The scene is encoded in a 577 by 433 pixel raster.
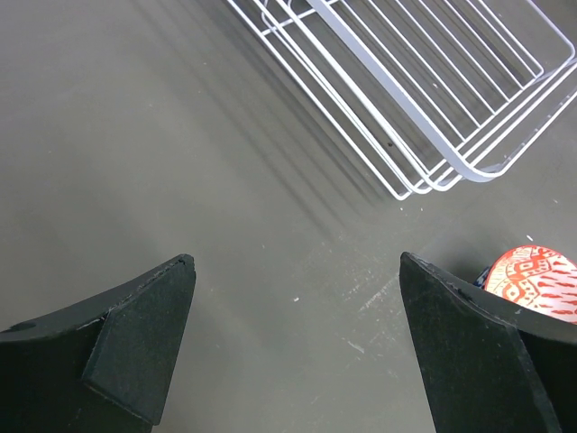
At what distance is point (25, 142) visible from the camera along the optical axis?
10.39 inches

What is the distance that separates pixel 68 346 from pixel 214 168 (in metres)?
0.23

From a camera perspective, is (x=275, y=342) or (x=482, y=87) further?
(x=482, y=87)

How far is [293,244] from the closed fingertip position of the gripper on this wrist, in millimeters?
142

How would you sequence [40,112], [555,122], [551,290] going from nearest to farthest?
[40,112] < [551,290] < [555,122]

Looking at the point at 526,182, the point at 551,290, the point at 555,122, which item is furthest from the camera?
the point at 555,122

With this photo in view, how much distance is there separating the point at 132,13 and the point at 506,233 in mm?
411

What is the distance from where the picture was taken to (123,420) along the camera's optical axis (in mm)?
90

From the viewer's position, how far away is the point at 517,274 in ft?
1.01

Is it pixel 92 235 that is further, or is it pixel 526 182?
pixel 526 182

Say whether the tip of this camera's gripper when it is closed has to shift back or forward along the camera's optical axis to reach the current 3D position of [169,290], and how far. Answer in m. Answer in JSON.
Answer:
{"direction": "back", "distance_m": 0.028}

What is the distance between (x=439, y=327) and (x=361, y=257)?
0.646 ft

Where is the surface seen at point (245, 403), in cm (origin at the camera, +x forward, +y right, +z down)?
(24.9, -3.4, 13.3)

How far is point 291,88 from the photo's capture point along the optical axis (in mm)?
334

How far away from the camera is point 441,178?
33.5cm

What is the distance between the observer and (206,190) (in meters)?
0.29

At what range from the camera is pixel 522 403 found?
2.66 inches

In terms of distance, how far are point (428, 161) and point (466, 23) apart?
0.20 m

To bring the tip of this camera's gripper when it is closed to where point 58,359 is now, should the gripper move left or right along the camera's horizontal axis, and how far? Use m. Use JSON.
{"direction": "left", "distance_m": 0.045}

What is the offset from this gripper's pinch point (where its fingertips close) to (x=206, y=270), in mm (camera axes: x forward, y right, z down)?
(120, -67, 21)

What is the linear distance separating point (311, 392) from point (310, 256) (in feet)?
0.34

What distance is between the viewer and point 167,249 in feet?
0.87

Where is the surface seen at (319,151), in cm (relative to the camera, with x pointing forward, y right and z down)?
(32.2, 2.4, -6.0)

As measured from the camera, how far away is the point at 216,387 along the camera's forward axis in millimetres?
248

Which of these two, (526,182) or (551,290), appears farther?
(526,182)

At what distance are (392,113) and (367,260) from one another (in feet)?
0.51

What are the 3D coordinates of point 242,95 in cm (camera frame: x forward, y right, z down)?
(31.9, -4.6, -11.1)
